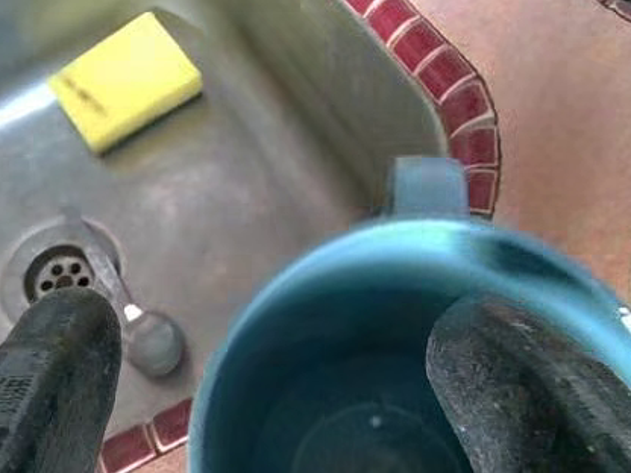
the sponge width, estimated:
3.7 inches
